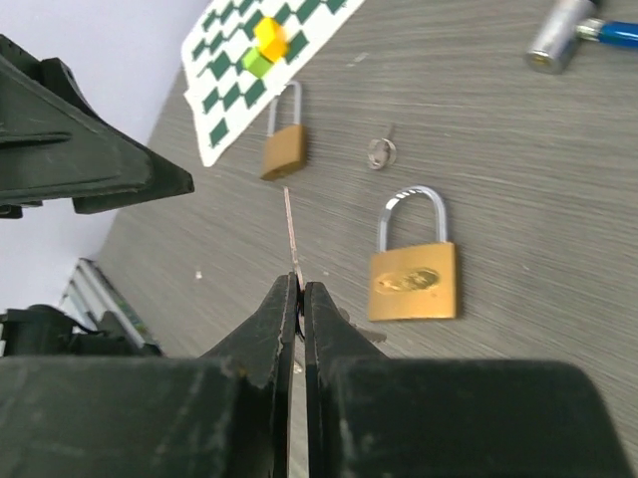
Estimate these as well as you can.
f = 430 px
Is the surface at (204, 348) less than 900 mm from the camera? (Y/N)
Y.
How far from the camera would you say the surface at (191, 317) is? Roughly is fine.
Approximately 49 cm.
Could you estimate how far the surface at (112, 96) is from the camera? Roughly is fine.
Looks like 73 cm.
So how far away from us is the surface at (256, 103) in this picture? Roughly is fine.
About 52 cm.
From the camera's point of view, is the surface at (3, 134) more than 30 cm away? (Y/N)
N.
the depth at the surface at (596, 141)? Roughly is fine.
Around 26 cm.
